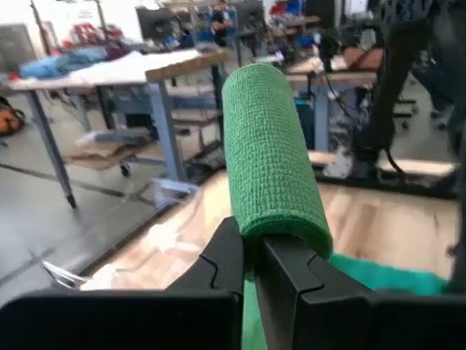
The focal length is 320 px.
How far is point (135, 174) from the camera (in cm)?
308.4
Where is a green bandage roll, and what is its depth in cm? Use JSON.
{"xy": [277, 207], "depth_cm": 9.4}
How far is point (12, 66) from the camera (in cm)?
443.1
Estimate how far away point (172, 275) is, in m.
0.531
